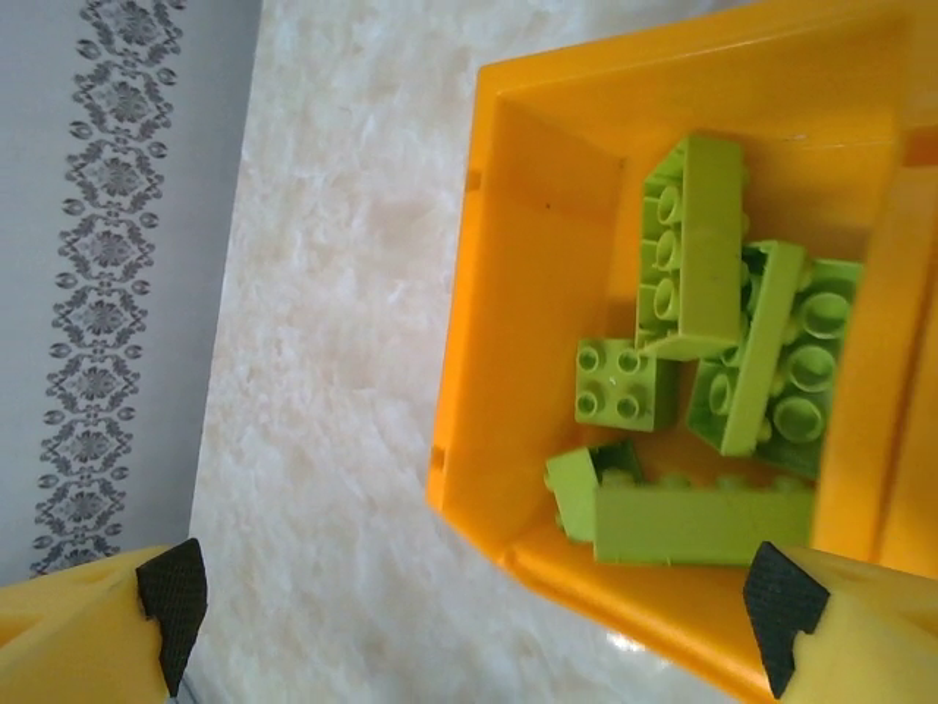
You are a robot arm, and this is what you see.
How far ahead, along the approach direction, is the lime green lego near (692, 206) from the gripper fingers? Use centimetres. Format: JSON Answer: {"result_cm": 10.4}
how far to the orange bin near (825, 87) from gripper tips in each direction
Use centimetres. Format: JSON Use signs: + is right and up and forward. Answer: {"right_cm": 8.5, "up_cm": 7.1, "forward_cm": 8.2}
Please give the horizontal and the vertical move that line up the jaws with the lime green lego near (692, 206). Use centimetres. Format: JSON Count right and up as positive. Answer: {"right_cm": 6.6, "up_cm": 3.9}
